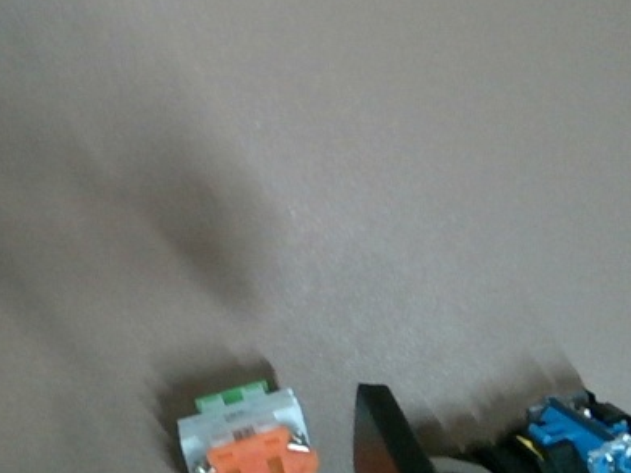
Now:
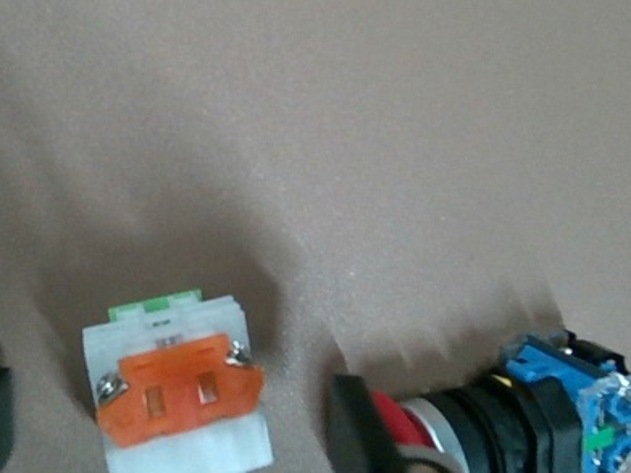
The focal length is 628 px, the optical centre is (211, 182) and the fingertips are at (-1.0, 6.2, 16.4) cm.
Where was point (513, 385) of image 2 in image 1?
[534, 446]
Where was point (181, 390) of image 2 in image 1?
[255, 471]
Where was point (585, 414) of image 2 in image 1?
[596, 472]
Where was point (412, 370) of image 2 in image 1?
[448, 432]
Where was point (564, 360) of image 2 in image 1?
[580, 422]
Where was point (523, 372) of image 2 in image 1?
[541, 435]
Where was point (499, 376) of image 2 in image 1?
[522, 438]
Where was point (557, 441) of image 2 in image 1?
out of view
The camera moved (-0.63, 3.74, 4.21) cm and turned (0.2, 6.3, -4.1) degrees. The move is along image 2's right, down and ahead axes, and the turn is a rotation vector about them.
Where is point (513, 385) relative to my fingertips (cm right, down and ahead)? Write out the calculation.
In image 1: (534, 446)
Lens distortion: small
With the camera's turn undone = (534, 446) rotated by (-0.2, -6.3, 4.1) degrees = (433, 455)
Parallax in x = 433 - 513 = -80 px
Pixels from centre = 433 - 211 = 222 px
Depth = (focal length * move right - pixels from centre * move ahead) / parallax = (628 * (-0.63) - 222 * 4.21) / (-80) = (-395.64 - 934.62) / (-80) = -1330.26 / (-80) = 16.6 cm
Right of the camera = (x - centre x) * depth / focal length = (513 - 211) * 16.6 / 628 = 8.0 cm
Down from the camera = (y - centre y) * depth / focal length = (385 - 182) * 16.6 / 628 = 5.4 cm
From the fingertips = (right, down, depth) - fingertips = (8.0, 5.4, 16.6) - (-1.0, 6.2, 16.4) = (9.0, -0.8, 0.2) cm
If I closed now, would that point be between the fingertips? no
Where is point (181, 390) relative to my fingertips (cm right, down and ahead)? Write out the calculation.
In image 1: (255, 471)
Lens distortion: small
With the camera's turn undone = (255, 471) rotated by (-0.2, -6.3, 4.1) degrees = (165, 474)
Parallax in y = 474 - 390 = 84 px
Pixels from centre = 474 - 182 = 292 px
Depth = (focal length * move down - pixels from centre * move ahead) / parallax = (628 * 3.74 - 292 * 4.21) / 84 = (2348.72 - 1229.32) / 84 = 1119.4 / 84 = 13.3 cm
Right of the camera = (x - centre x) * depth / focal length = (181 - 211) * 13.3 / 628 = -0.6 cm
Down from the camera = (y - centre y) * depth / focal length = (390 - 182) * 13.3 / 628 = 4.4 cm
From the fingertips = (right, down, depth) - fingertips = (-0.6, 4.4, 13.3) - (-1.0, 6.2, 16.4) = (0.4, -1.8, -3.1) cm
If I closed now, would that point be between the fingertips? no
